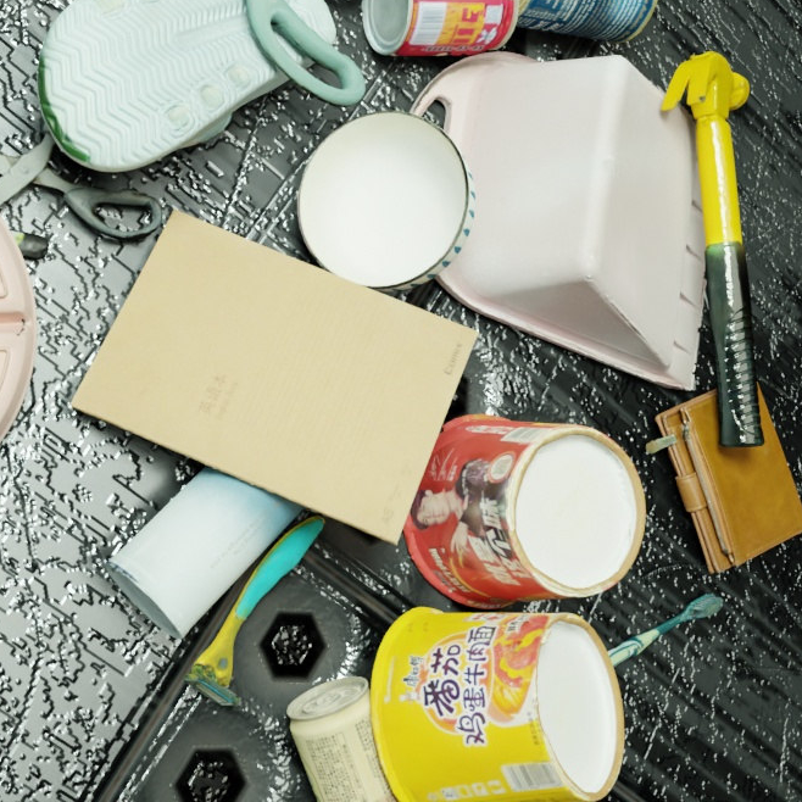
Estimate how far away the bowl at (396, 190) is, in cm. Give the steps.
Edges: (385, 111), (385, 291)
Real size ≈ 11.9 cm
Apparent size = 291 − 111 = 180 px
Focal length ≈ 1120 px
Depth = focal length × real size ÷ apparent size = 1120 × 11.9 ÷ 180 = 74.0 cm
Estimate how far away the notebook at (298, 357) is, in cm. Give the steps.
Edges: (120, 308), (437, 437)
Real size ≈ 21.0 cm
Apparent size = √((437 − 120)² + (437 − 308)²) = 342 px
Depth = focal length × real size ÷ apparent size = 1120 × 21.0 ÷ 342 = 68.8 cm
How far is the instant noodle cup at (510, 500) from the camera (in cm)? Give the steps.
Edges: (407, 515), (645, 513)
Real size ≈ 15.9 cm
Apparent size = √((645 − 407)² + (515 − 513)²) = 238 px
Depth = focal length × real size ÷ apparent size = 1120 × 15.9 ÷ 238 = 74.8 cm
